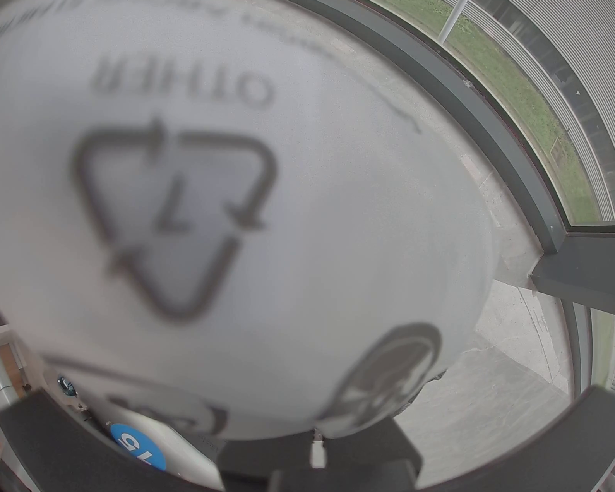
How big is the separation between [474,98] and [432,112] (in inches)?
3.87

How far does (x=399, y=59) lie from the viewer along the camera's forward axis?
29.8 centimetres

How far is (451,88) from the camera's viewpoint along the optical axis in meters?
0.272

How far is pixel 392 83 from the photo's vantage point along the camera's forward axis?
12.74 inches

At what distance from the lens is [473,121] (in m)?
0.283

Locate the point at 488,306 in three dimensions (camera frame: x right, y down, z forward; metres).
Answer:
(0.398, 0.142, 0.343)

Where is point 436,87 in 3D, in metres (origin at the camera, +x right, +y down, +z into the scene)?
(0.264, -0.319, 0.291)

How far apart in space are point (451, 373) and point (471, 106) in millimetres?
582

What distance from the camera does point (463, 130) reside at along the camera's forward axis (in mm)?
316

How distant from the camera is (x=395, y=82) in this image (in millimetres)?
322

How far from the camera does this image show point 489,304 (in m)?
0.342

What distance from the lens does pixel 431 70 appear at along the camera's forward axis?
0.896ft

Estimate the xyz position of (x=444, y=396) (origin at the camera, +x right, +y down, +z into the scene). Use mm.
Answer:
(328, 373, 367)

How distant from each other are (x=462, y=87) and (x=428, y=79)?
0.244 feet

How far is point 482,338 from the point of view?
1.148ft

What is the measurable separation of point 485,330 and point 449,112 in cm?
49.1
